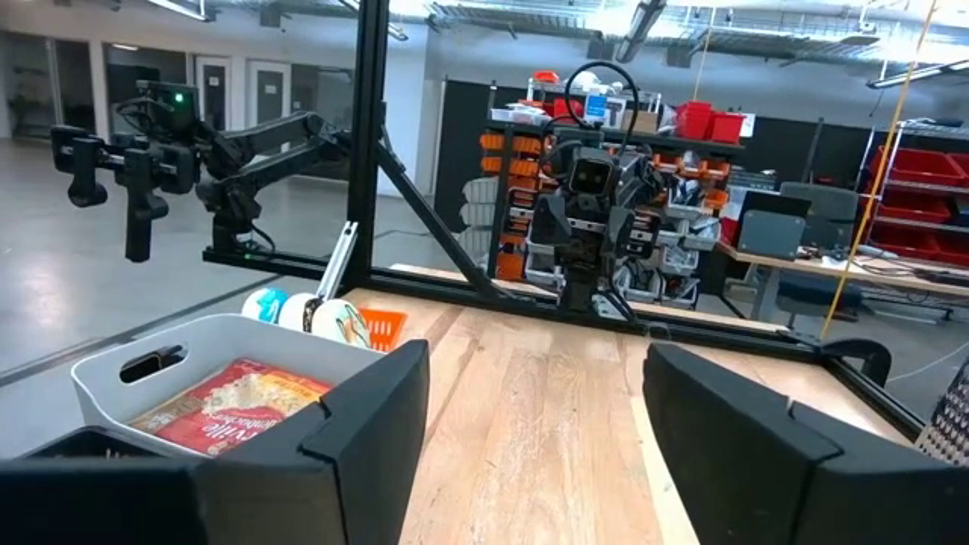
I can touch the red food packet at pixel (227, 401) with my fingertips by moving twenty centimetres to the left, sixteen centimetres down and twenty-one centimetres forward.
